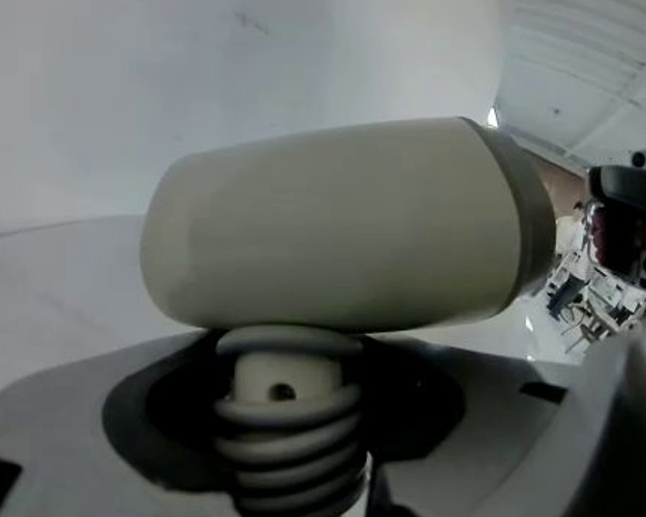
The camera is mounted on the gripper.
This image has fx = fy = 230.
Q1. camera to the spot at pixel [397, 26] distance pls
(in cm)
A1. 37.5

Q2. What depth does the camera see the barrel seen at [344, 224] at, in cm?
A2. 6.9

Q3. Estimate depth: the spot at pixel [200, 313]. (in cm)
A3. 8.4

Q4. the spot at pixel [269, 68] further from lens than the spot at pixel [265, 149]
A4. yes

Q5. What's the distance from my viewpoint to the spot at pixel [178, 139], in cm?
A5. 25.5

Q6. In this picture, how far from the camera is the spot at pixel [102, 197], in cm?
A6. 22.5

